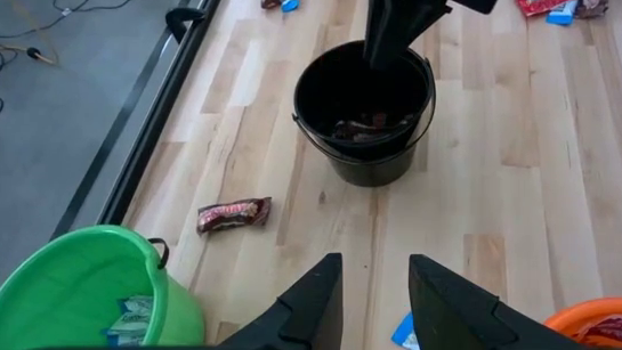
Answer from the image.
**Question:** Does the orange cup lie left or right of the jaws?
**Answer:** right

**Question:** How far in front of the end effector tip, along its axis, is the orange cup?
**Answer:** 110 millimetres

